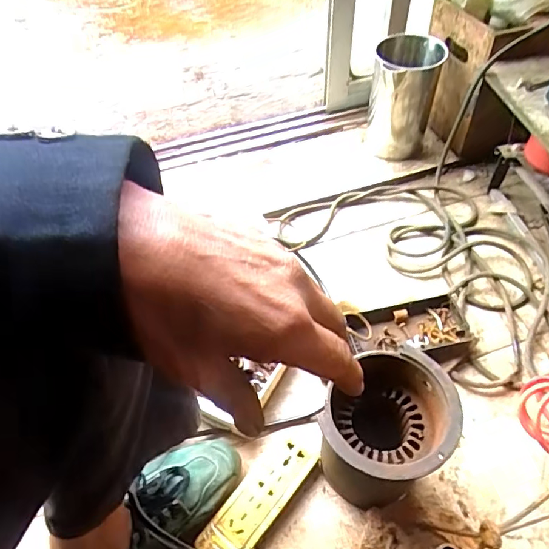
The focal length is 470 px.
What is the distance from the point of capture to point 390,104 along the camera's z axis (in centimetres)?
92.4

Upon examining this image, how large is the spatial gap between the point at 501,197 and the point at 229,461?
719mm

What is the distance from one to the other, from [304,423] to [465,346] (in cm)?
26.4

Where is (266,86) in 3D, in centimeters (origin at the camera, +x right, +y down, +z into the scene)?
(-2.1, -45.2, 113.5)

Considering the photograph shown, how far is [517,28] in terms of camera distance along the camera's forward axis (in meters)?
0.84

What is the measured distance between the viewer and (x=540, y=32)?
0.80 meters

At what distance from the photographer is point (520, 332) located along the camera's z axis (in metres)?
0.76

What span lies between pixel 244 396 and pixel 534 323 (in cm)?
67.3

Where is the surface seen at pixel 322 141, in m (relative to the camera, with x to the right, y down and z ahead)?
(0.108, -0.301, 1.070)

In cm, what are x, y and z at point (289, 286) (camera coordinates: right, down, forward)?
(0.7, 0.6, 21.4)

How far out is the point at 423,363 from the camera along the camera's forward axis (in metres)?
0.52

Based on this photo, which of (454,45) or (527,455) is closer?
(527,455)

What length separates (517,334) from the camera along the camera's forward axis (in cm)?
75.4

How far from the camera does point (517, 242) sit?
88.2 centimetres

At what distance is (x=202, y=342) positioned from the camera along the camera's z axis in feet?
0.67

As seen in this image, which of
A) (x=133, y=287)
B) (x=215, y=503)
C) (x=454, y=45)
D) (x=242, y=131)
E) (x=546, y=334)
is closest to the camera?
(x=133, y=287)

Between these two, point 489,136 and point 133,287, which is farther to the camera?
point 489,136

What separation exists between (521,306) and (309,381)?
1.247ft

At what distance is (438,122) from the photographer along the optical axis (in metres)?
1.02

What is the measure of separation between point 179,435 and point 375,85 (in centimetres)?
77.2

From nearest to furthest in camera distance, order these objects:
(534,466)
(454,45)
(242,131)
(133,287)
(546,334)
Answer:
(133,287) → (534,466) → (546,334) → (454,45) → (242,131)

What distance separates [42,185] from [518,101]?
81.2 centimetres

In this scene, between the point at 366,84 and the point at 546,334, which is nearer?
the point at 546,334
